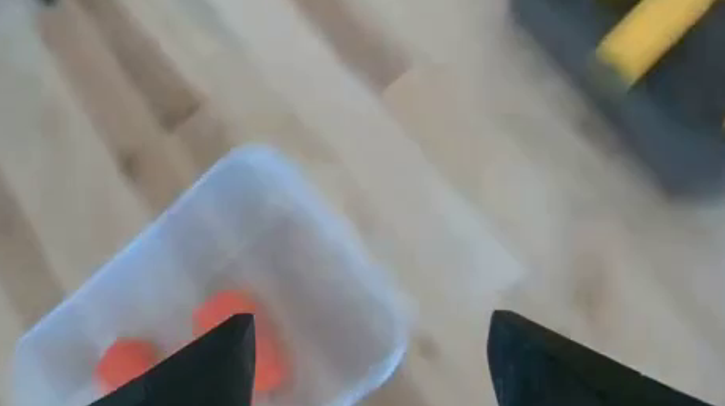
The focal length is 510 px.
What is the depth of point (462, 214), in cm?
31.1
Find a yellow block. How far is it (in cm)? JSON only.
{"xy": [659, 19], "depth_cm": 27.0}
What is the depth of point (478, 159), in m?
0.314
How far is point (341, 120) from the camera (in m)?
0.343
